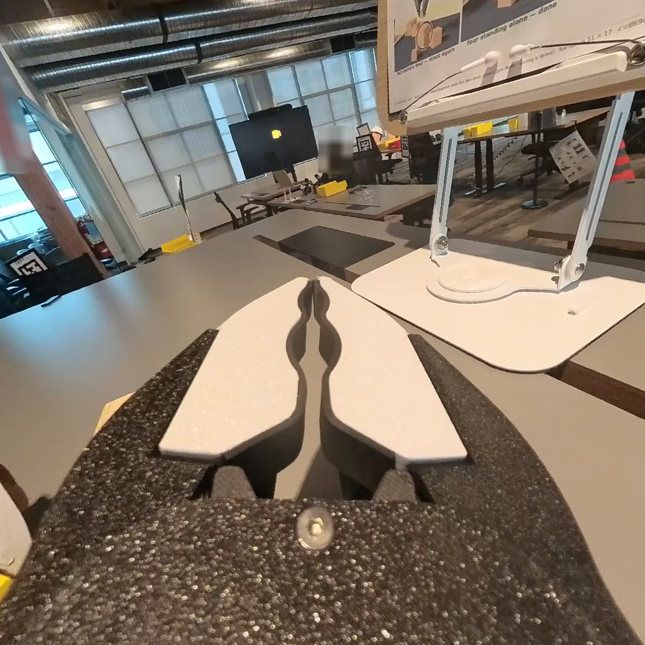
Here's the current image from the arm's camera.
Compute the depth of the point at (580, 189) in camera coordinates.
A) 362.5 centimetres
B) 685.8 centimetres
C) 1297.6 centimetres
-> A) 362.5 centimetres
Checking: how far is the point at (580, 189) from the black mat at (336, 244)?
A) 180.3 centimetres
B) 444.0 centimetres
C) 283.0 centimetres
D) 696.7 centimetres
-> B) 444.0 centimetres
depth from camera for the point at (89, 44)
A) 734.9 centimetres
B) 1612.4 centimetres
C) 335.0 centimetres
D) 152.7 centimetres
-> C) 335.0 centimetres
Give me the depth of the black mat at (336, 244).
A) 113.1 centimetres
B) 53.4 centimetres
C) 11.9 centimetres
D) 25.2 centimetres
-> B) 53.4 centimetres
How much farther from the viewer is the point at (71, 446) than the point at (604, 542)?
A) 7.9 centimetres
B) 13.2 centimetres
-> B) 13.2 centimetres
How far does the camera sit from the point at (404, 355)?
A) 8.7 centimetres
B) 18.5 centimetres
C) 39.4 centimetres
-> A) 8.7 centimetres
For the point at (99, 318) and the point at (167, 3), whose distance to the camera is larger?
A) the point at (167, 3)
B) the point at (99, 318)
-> A) the point at (167, 3)
